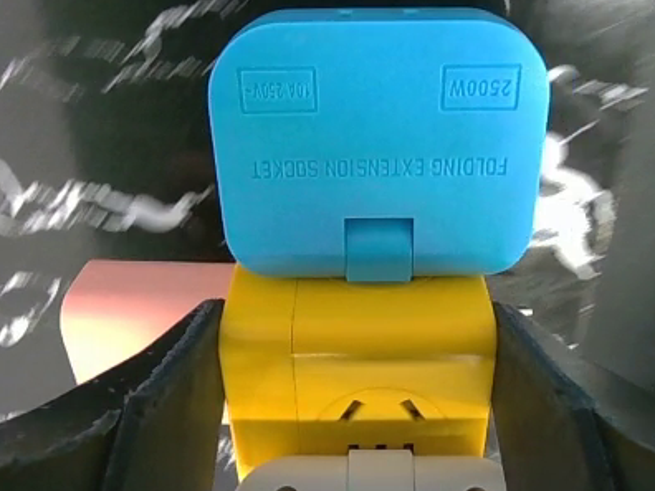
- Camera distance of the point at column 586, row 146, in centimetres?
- It's 16.8 centimetres away.
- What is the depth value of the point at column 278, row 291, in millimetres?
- The camera is 138 millimetres from the point at column 278, row 291.
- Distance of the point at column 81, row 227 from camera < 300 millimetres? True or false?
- True
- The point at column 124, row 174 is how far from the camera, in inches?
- Roughly 7.6 inches from the viewpoint.
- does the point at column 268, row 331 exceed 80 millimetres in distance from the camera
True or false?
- True
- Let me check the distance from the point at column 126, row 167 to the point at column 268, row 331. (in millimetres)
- Best guess: 87 millimetres.
